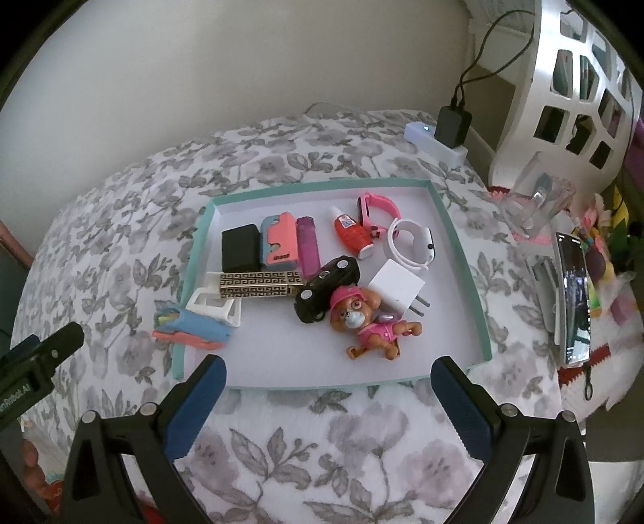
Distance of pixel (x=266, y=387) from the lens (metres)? 0.194
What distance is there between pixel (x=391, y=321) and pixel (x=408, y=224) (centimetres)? 10.8
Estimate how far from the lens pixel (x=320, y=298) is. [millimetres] 214
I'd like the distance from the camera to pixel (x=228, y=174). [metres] 0.357
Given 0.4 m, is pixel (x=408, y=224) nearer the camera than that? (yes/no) Yes.
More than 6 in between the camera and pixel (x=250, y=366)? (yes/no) Yes.
